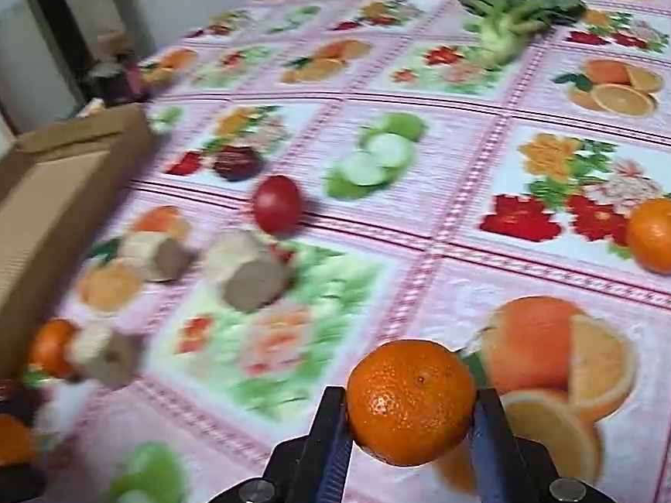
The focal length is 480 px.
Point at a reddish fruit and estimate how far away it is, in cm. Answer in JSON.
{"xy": [276, 198], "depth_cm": 23.6}
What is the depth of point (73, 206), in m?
0.263
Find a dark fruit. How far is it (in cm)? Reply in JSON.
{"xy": [237, 163], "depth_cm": 28.2}
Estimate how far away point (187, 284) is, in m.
0.239
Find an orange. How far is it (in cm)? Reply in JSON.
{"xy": [409, 390], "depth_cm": 10.6}
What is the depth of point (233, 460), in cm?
17.0
